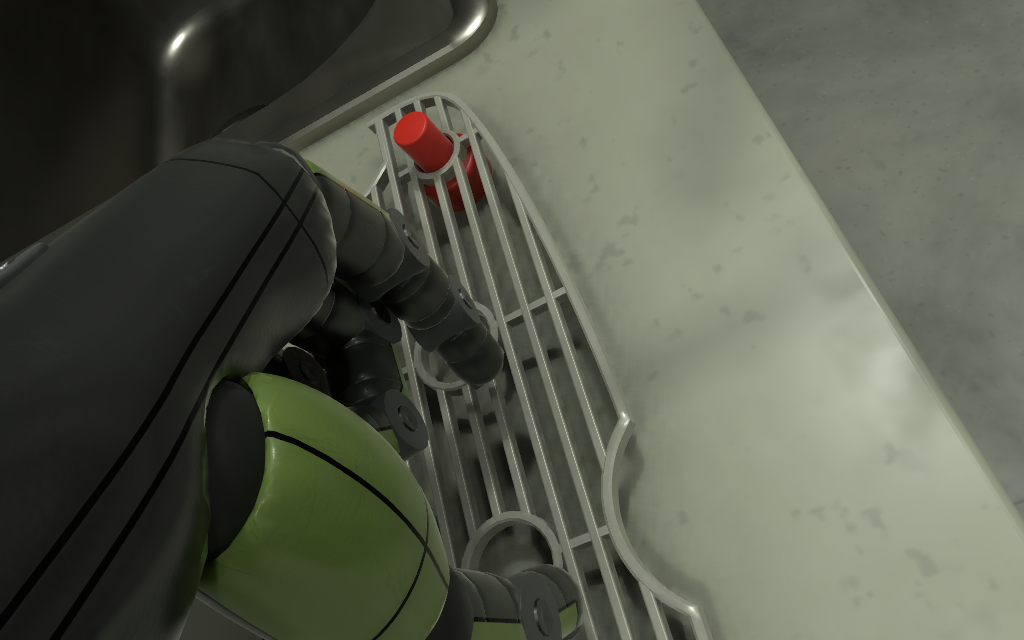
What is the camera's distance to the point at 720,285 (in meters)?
0.230

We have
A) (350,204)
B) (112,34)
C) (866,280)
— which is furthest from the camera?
(112,34)

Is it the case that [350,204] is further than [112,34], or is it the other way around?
[112,34]

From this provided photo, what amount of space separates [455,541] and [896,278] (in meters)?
1.084

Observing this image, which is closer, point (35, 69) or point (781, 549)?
point (781, 549)

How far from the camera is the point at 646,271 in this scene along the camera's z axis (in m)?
0.243

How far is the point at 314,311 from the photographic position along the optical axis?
0.127 meters

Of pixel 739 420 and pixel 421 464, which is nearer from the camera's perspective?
pixel 739 420

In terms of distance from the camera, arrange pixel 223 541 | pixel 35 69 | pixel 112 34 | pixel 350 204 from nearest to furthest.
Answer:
pixel 223 541 → pixel 350 204 → pixel 35 69 → pixel 112 34

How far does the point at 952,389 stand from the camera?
104.7 centimetres

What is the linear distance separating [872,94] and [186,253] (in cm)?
138.2

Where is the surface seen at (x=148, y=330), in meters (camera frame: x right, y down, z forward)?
(-0.040, 0.001, 0.090)

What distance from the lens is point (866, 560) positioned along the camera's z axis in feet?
0.602

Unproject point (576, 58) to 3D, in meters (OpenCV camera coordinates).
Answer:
(0.023, -0.094, 0.296)

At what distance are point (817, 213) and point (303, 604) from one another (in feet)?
0.591

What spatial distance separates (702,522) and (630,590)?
0.080ft

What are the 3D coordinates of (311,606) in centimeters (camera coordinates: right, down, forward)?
(-2.5, 3.5, 10.1)

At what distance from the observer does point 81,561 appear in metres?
0.072

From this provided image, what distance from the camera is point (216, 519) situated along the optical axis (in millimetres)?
93

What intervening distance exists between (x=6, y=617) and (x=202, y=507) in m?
0.022

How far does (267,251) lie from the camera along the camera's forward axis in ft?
0.375

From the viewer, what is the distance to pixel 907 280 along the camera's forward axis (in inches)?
44.70

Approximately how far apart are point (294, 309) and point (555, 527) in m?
0.108
